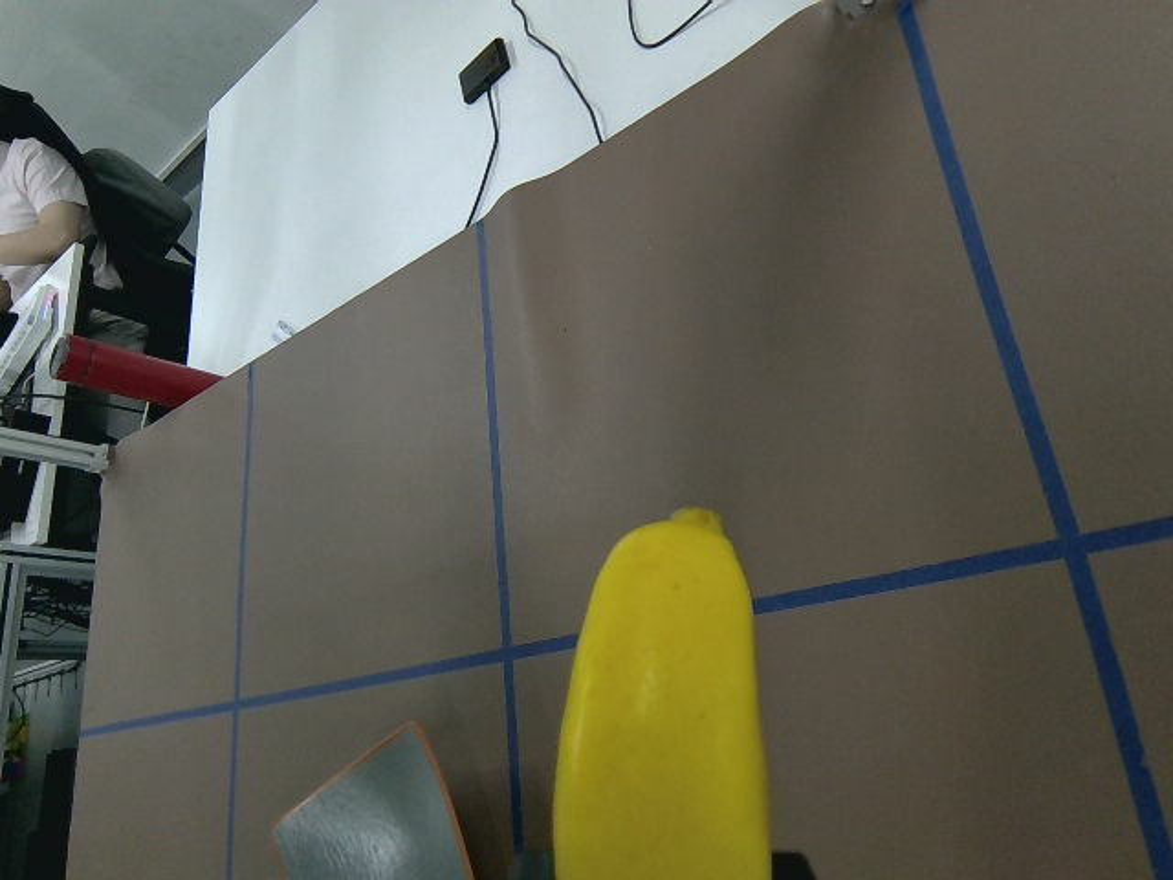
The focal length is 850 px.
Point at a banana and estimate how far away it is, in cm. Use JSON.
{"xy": [662, 789], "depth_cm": 13.6}
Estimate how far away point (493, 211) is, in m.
0.785
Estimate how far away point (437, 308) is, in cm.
81.1
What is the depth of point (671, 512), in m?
0.588
